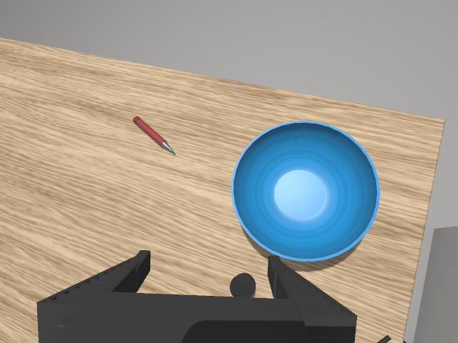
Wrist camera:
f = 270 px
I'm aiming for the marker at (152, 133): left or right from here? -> left
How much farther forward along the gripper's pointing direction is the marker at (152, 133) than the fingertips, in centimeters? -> 28.6
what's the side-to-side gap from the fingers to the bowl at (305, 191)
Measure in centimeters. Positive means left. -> -11.4
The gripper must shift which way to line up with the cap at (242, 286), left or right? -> right
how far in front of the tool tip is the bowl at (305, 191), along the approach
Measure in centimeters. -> 21.5
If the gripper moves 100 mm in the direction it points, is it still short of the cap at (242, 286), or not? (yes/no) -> Yes.
